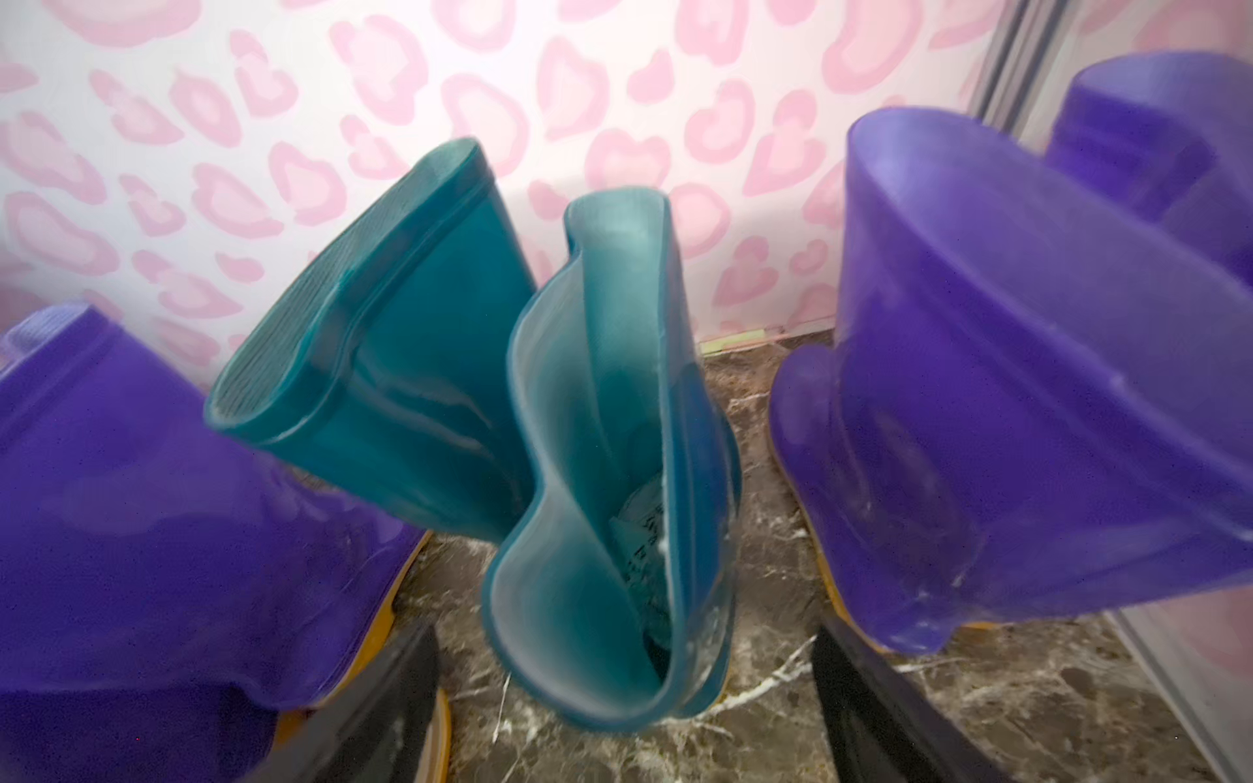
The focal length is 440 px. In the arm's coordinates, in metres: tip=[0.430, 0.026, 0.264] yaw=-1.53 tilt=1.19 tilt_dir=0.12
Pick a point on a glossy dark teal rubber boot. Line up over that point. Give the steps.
Glossy dark teal rubber boot: at (363, 382)
Going straight down, the gripper lands at: (701, 753)
Gap right in the image: about -0.103 m
Gap up in the image: about 0.089 m
Image right, in the arm's axes = (cos(yaw), sin(yaw)) = (cos(-1.53), sin(-1.53)) = (0.041, -0.999)
Image up, in the arm's axes = (-sin(yaw), cos(yaw)) = (0.999, 0.041)
Move = gap right * image right + gap up * image up = -0.103 * (0.041, -0.999) + 0.089 * (0.999, 0.041) = (0.085, 0.107) m
New position = tip + move = (0.430, 0.026) + (0.085, 0.107) = (0.515, 0.133) m
Length of the move = sqrt(0.085^2 + 0.107^2) = 0.137 m
Already lined up (within 0.02 m)? 0.137 >= 0.02, so no
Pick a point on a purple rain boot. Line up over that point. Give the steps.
Purple rain boot: at (185, 569)
Going straight down, the gripper lands at: (701, 753)
Gap right in the image: about -0.251 m
Gap up in the image: about 0.060 m
Image right, in the arm's axes = (cos(yaw), sin(yaw)) = (cos(-1.53), sin(-1.53)) = (0.041, -0.999)
Image up, in the arm's axes = (-sin(yaw), cos(yaw)) = (0.999, 0.041)
Move = gap right * image right + gap up * image up = -0.251 * (0.041, -0.999) + 0.060 * (0.999, 0.041) = (0.050, 0.253) m
New position = tip + move = (0.430, 0.026) + (0.050, 0.253) = (0.480, 0.279) m
Length of the move = sqrt(0.050^2 + 0.253^2) = 0.258 m
Already lined up (within 0.02 m)? 0.258 >= 0.02, so no
